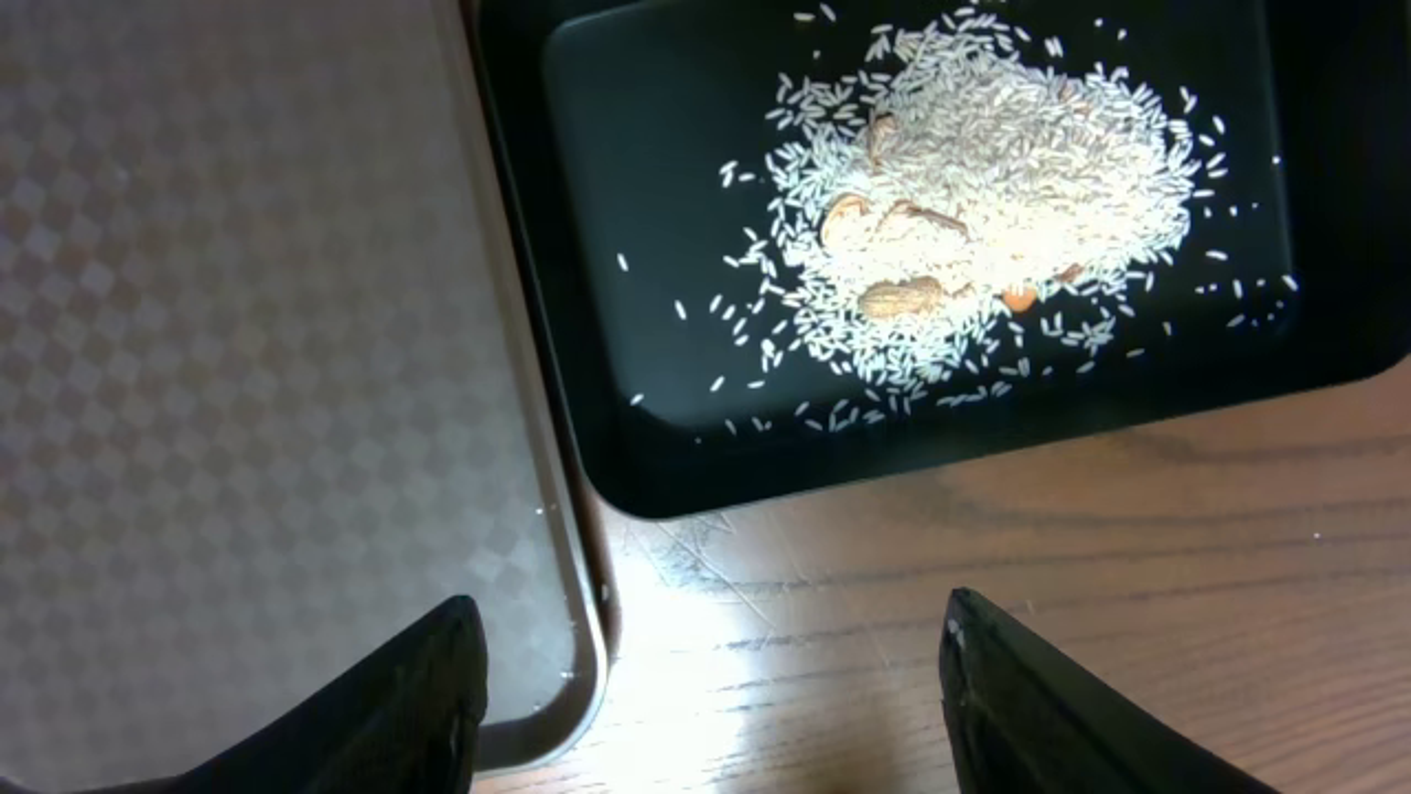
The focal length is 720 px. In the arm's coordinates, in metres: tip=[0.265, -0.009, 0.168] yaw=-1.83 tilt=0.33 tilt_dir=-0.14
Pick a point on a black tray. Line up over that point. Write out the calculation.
Black tray: at (629, 84)
Going straight down, the gripper lands at: (719, 439)
Error right in the picture ≈ -0.034 m
Error up in the picture ≈ 0.129 m
Picture right, in the arm's axes = (cos(yaw), sin(yaw)) = (cos(-1.83), sin(-1.83)) = (-0.256, -0.967)
Picture up, in the arm's axes = (-sin(yaw), cos(yaw)) = (0.967, -0.256)
Move = error right × picture right + error up × picture up = -0.034 × (-0.256, -0.967) + 0.129 × (0.967, -0.256) = (0.133, 0.000) m
Target = tip + move = (0.265, -0.009) + (0.133, 0.000) = (0.398, -0.009) m
Distance to move = √(0.133² + 0.000²) = 0.133 m
Already lined up (within 0.02 m)? 0.133 ≥ 0.02, so no
